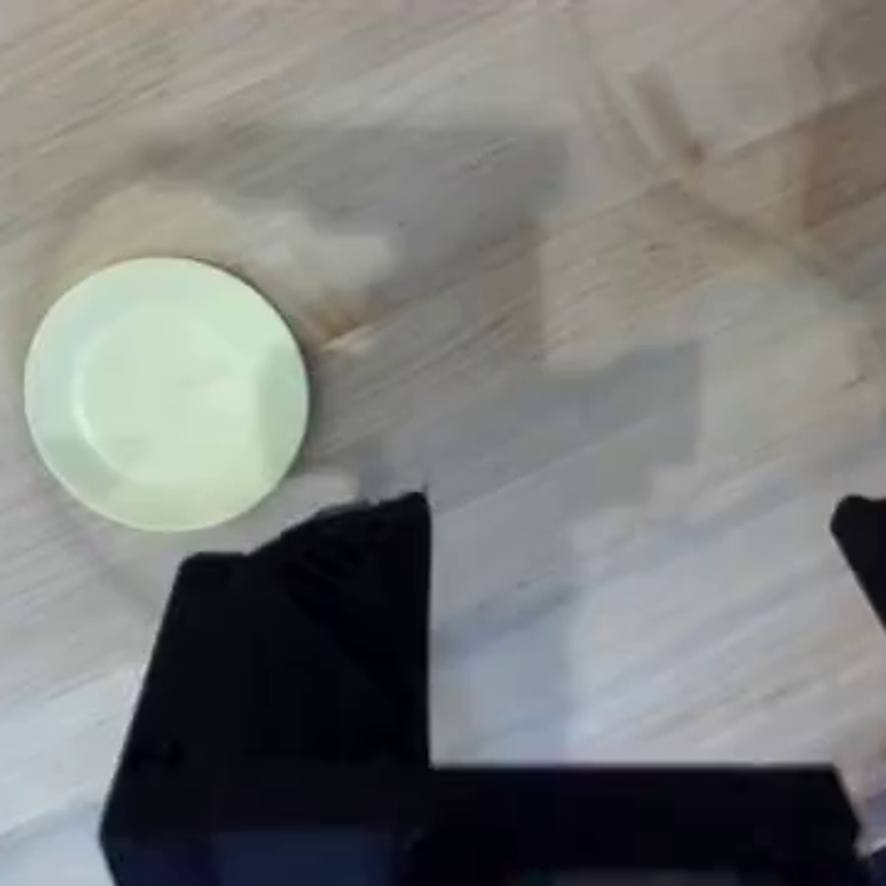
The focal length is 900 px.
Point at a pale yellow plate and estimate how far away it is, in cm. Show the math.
Location: (168, 372)
Endpoints: (25, 395), (306, 395)
Span in pixels = 306 - 25 = 281 px
True span ≈ 11.5 cm
Distance from the camera = focal length · true span / span in pixels = 900 · 11.5 / 281 = 36.8 cm
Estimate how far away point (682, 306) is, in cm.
39.9
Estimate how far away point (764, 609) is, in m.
0.433
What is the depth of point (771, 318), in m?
0.404
